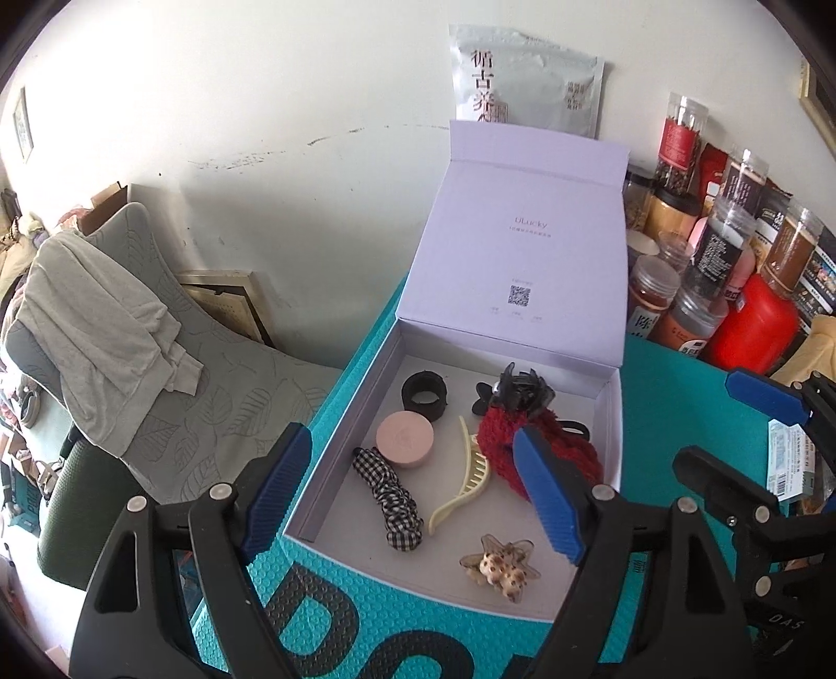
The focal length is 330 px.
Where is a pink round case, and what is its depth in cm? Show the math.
Position in the image: (405, 439)
Opposite edges: (385, 458), (426, 418)
Size in the image = √((426 - 385)² + (458 - 418)²) = 57 px
Physical size ≈ 5.1 cm
Distance from the camera = focal length · physical size / size in the image = 330 · 5.1 / 57 = 29.5 cm
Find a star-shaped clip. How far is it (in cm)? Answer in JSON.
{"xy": [499, 567], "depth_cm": 18.1}
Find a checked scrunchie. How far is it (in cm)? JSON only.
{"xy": [390, 496], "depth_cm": 23.6}
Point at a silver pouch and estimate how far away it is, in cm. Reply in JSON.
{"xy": [523, 79], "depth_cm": 29.1}
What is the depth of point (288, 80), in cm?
36.0
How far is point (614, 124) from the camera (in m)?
0.308
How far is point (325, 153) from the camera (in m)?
0.453
